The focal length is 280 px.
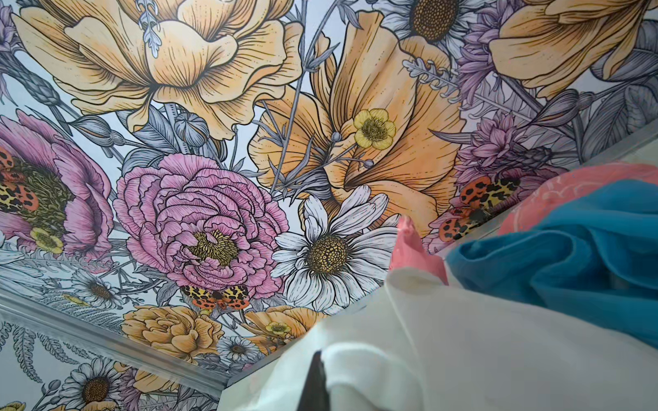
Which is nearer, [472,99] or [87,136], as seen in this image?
[472,99]

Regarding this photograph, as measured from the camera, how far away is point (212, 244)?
1.787 feet

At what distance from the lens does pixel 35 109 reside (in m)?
0.410

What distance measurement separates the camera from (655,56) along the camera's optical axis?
1.090ft

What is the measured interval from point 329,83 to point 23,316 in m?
0.880

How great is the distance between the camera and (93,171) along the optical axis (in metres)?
0.465

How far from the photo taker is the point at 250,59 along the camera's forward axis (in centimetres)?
35.6

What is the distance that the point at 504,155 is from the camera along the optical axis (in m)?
0.412

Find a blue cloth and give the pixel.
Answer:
(607,254)

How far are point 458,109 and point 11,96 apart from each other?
2.063ft

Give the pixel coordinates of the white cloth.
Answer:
(457, 352)

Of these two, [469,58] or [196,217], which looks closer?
[469,58]

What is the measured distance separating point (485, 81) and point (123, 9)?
1.484ft

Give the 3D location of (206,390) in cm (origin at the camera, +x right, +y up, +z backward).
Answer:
(-37.5, -53.0, -84.9)

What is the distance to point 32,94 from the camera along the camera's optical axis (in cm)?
39.9

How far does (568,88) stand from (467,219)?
8.66 inches

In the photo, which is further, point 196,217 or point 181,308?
point 181,308

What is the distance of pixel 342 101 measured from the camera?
0.378m

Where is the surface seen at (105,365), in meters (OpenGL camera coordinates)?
(-0.584, -0.390, -0.726)
